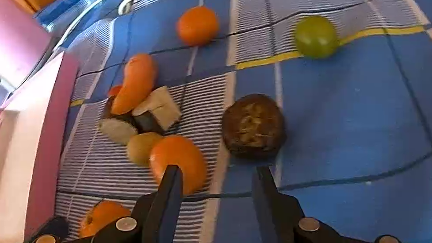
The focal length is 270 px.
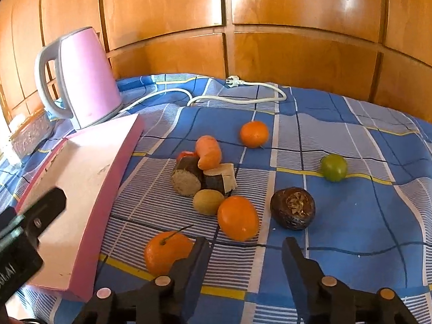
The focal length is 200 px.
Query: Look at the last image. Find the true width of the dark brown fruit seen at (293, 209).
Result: 1.6 inches
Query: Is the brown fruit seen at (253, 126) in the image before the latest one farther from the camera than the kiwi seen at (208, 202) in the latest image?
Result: No
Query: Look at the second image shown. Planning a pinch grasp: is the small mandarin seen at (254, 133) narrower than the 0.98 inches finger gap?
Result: No
